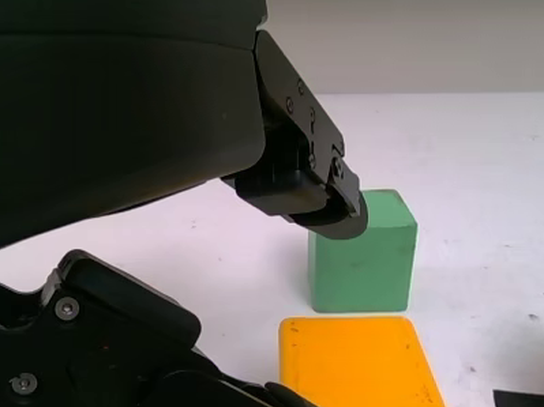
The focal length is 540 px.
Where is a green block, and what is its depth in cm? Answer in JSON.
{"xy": [359, 275], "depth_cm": 25.1}
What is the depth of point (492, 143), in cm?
45.4
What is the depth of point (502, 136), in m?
0.47
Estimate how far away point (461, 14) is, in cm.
55.6
